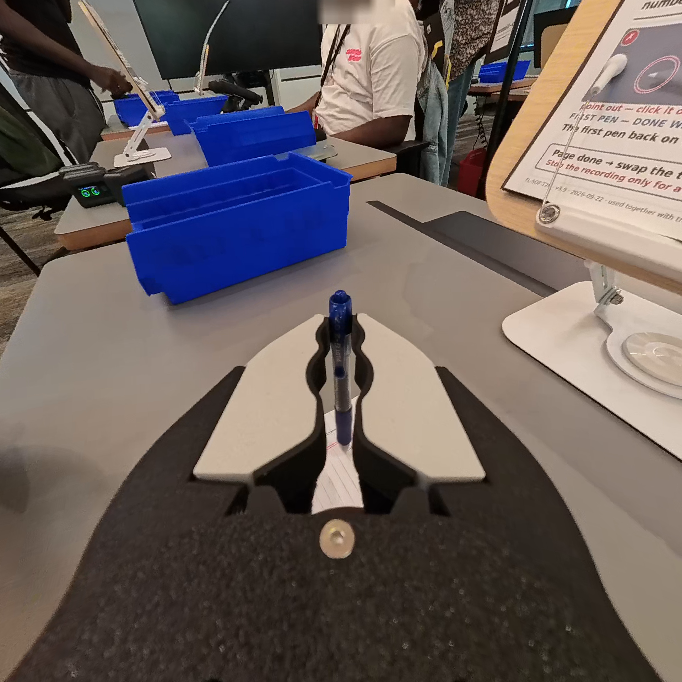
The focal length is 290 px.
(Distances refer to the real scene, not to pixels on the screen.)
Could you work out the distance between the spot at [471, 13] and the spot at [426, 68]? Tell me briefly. About 6.9 inches, straight-line.
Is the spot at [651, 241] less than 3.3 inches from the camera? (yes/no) No.
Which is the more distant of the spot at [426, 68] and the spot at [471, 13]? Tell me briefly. The spot at [426, 68].
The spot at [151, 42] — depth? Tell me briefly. Roughly 100.9 inches from the viewpoint.
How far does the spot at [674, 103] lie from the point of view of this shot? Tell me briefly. The camera is 6.1 inches from the spot at [674, 103].
